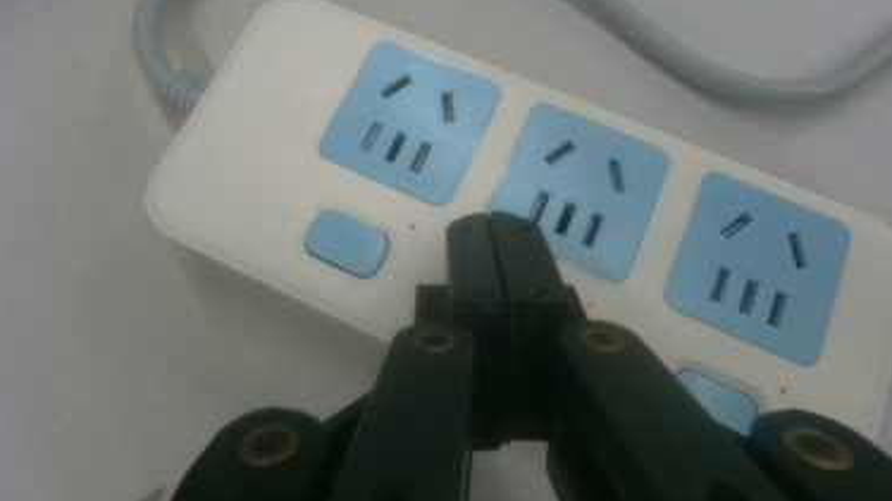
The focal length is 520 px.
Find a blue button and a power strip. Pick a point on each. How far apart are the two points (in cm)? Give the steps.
Blue button: at (347, 242), depth ~ 11.5 cm
Power strip: at (361, 137), depth ~ 12.2 cm
Gap in the image plane ~ 2.4 cm
Depth gap = 12.2 - 11.5 = 0.7 cm
Distance = sqrt(gap in the image plane**2 + depth gap**2) = sqrt(2.4**2 + 0.7**2) = 2.5 cm
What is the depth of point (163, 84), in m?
0.14
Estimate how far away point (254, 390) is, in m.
0.14
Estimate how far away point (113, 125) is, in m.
0.16
